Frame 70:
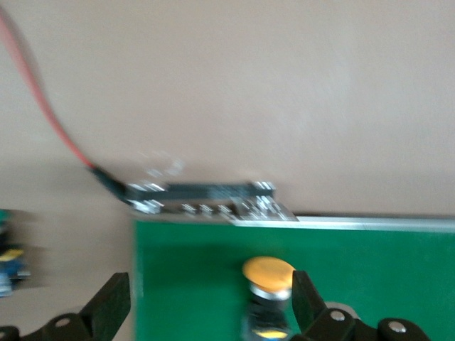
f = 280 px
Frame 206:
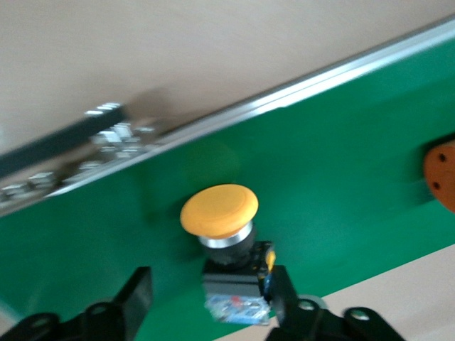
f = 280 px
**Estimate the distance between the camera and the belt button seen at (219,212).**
5.5 inches

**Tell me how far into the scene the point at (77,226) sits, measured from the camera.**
5.9 inches

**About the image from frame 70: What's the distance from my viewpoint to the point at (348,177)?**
11.7 inches

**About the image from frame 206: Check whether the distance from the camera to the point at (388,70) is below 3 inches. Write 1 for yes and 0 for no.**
0

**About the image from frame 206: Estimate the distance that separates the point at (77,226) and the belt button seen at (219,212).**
3.1 inches

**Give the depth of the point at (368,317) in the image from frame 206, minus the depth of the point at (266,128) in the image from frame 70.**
-7.2 inches

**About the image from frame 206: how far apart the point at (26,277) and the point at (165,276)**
3.1 inches

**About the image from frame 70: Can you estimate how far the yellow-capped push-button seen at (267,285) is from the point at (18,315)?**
10.6 inches

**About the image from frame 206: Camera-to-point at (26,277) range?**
6.3 inches

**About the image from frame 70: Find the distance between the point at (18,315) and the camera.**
11.3 inches

